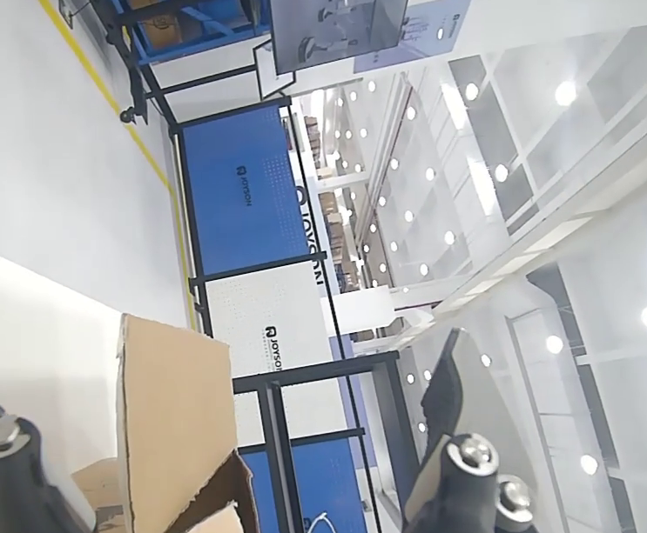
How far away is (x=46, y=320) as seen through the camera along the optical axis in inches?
14.96

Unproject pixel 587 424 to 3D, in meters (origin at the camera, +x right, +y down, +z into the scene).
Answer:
(3.101, 1.861, 5.171)

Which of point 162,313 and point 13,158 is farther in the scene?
point 162,313

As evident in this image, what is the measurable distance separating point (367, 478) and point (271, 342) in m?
1.282

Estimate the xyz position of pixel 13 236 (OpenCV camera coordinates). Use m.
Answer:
(-1.022, -0.112, 1.239)

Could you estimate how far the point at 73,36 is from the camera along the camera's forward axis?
2.098 meters

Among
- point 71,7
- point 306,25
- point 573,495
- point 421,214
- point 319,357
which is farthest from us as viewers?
point 421,214

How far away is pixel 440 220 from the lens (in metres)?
6.548

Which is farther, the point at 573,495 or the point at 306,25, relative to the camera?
the point at 573,495

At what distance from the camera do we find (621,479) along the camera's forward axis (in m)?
4.834

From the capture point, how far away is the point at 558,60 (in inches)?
201.91

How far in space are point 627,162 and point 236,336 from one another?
463.6cm

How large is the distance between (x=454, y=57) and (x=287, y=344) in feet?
9.445

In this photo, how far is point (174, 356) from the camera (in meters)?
0.262

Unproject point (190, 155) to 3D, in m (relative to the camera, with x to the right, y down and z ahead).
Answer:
(-1.231, -1.044, 3.857)

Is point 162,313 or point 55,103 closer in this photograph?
point 55,103

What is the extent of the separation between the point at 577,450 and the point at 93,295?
5.664 metres

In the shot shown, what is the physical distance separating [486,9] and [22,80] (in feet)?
11.299

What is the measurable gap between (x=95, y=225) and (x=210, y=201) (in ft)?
6.139

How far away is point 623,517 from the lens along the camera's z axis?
4.748 meters

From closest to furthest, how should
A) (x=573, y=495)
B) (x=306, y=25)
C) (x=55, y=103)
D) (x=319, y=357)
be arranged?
(x=55, y=103) → (x=306, y=25) → (x=319, y=357) → (x=573, y=495)

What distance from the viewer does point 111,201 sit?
215.1 cm

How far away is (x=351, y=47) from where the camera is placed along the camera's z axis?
296.3 centimetres
